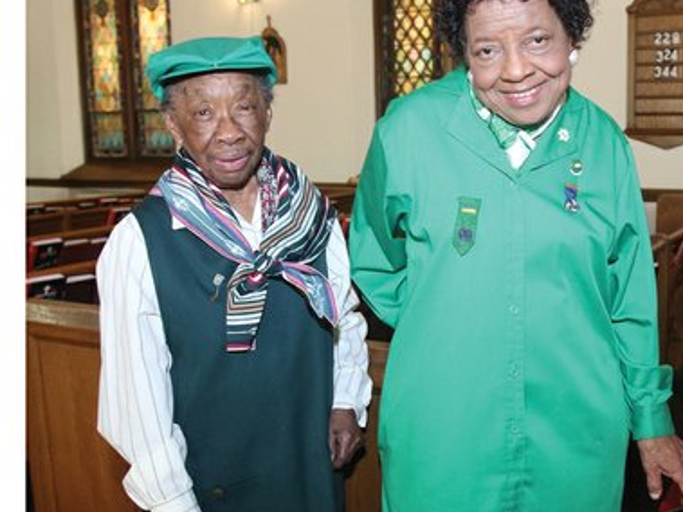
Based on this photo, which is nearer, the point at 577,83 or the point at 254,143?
the point at 254,143

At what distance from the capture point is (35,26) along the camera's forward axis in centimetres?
1041

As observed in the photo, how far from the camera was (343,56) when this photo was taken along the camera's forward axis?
27.3ft

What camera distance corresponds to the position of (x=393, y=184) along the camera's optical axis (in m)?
1.35

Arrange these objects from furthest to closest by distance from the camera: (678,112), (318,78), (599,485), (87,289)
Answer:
(318,78) > (678,112) > (87,289) > (599,485)

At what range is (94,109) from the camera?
10428mm

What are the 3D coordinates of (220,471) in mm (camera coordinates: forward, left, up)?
(1421, 193, -347)

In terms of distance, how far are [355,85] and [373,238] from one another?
703 cm

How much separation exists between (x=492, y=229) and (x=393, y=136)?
215 millimetres

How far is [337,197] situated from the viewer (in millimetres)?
6538

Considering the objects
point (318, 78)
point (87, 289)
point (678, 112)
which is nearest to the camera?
point (87, 289)

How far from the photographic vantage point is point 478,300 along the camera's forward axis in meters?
1.30

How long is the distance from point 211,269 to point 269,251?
3.7 inches

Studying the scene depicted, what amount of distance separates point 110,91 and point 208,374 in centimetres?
947

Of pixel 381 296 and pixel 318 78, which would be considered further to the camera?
pixel 318 78

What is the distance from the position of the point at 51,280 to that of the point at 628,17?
568cm

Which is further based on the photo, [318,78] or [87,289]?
[318,78]

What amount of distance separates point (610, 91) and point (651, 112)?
0.39 meters

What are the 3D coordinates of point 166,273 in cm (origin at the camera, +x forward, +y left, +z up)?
(133, 26, -3)

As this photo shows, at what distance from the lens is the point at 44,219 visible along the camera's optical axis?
19.7 ft

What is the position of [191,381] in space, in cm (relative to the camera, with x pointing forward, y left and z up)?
(137, 23, -19)

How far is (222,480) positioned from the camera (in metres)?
1.43

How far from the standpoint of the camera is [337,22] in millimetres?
8305
